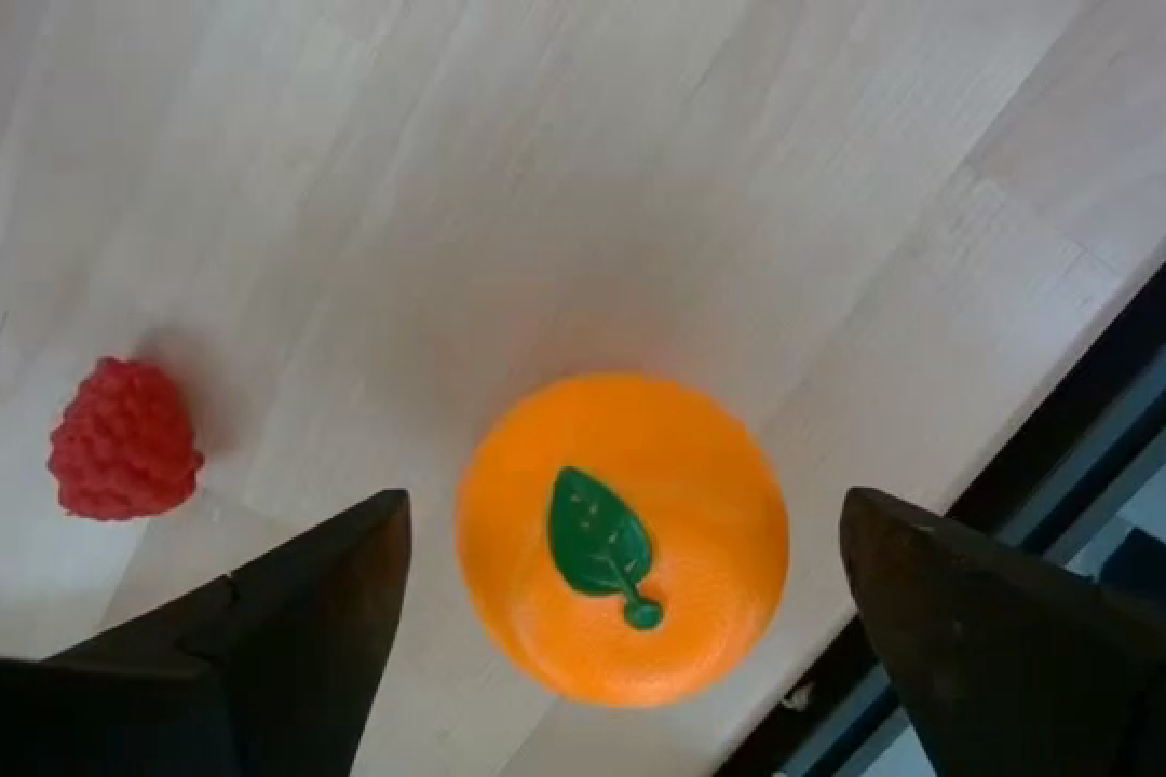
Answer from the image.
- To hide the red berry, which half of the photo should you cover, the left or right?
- left
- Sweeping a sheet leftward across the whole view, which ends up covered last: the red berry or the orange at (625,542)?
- the red berry
